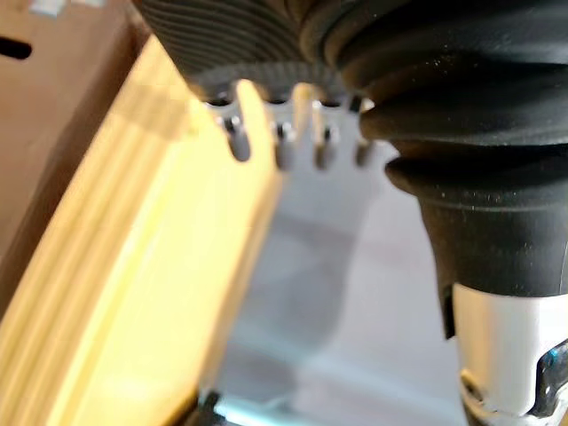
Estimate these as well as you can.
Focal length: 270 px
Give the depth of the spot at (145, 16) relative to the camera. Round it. 8 cm from the camera.
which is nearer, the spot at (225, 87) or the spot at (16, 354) It's the spot at (225, 87).
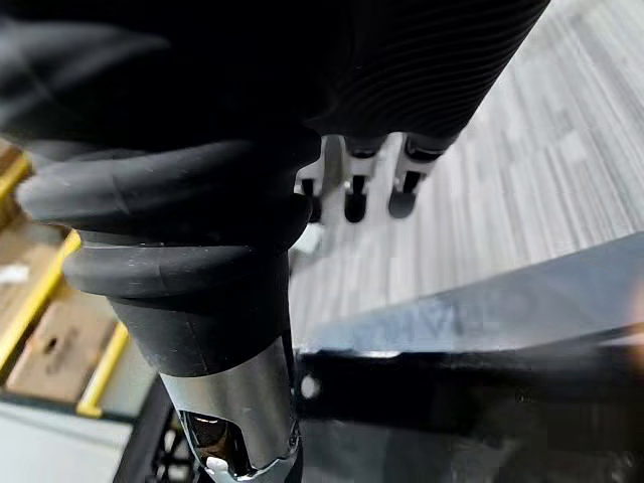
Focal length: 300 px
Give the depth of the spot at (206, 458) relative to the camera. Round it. 10 cm from the camera.
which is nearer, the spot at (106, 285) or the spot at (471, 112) It's the spot at (106, 285).
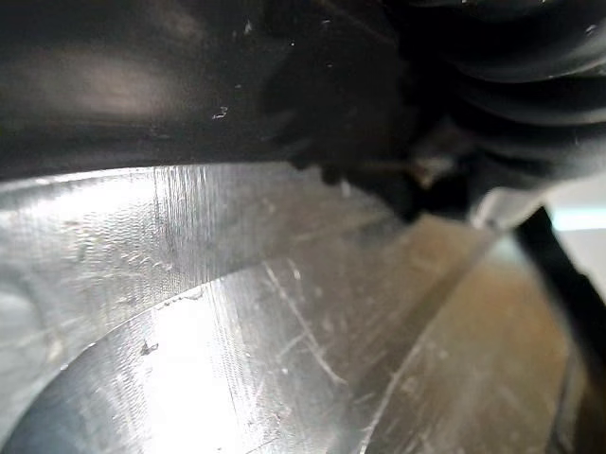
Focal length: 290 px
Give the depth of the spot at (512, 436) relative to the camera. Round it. 11 cm from the camera.
